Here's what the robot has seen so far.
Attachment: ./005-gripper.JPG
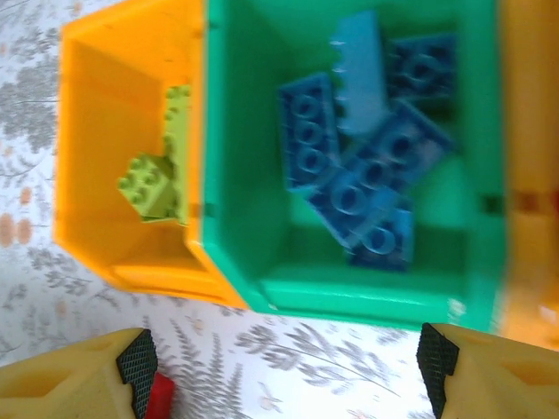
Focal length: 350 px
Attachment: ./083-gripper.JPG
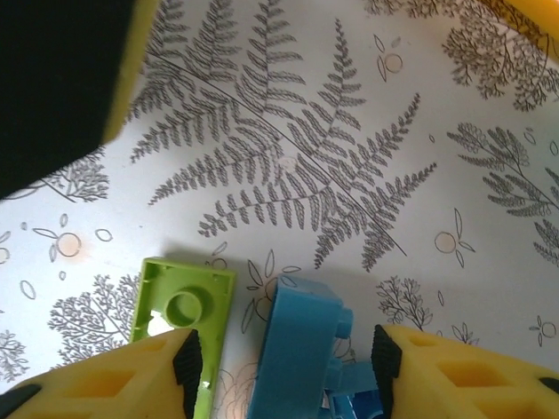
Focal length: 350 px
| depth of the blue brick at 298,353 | 10.0 centimetres |
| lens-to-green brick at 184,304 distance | 12.2 centimetres |
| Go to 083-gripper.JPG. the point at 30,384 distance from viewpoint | 6.3 centimetres |
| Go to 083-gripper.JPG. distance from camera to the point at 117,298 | 13.1 centimetres |
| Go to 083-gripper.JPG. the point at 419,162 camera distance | 13.5 centimetres |
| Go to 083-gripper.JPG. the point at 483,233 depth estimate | 13.3 centimetres |
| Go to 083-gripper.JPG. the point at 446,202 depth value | 13.4 centimetres |
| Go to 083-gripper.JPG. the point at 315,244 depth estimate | 13.3 centimetres |
